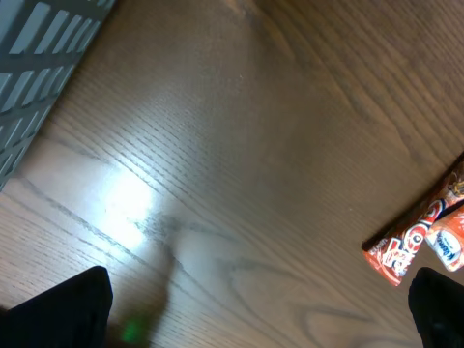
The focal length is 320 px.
Q1. How big is the sideways gap from the hand to the grey basket at (6, 78), and which way?
A1. Left by 11.8 centimetres

Q2. What's the remaining forward stroke to the grey basket at (6, 78)?
A2. Approximately 8.0 centimetres

